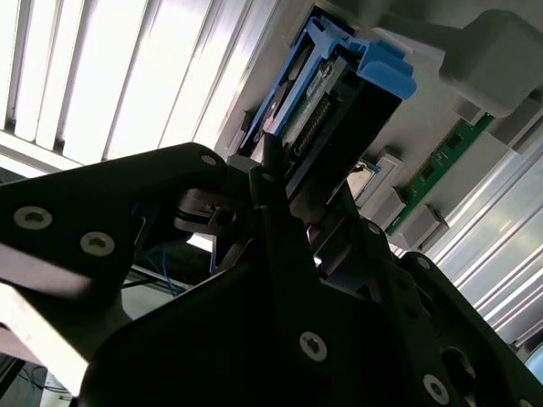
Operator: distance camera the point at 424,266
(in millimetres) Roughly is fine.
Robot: 117 mm.
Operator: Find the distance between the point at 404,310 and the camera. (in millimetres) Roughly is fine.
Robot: 84 mm.
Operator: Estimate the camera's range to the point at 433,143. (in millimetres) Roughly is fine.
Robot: 281 mm.
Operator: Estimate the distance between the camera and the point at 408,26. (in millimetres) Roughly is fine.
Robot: 190 mm.
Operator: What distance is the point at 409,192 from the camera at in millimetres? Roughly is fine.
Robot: 293 mm.
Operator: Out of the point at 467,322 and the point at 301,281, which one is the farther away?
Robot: The point at 467,322.
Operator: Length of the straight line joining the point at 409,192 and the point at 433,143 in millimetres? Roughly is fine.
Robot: 42 mm.
